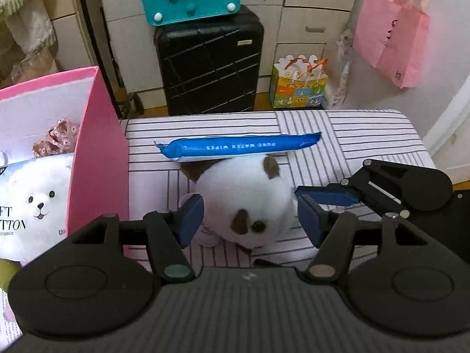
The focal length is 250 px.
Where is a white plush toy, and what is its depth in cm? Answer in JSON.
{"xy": [249, 202], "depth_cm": 16.0}
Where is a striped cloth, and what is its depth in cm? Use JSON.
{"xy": [354, 136], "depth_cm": 30.3}
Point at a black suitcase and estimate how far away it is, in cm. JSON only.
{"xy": [208, 60], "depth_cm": 77.6}
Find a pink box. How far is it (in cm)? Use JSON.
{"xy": [38, 102], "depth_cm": 17.1}
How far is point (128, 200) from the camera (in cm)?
22.1
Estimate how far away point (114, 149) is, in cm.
20.1
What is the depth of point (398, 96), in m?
0.791
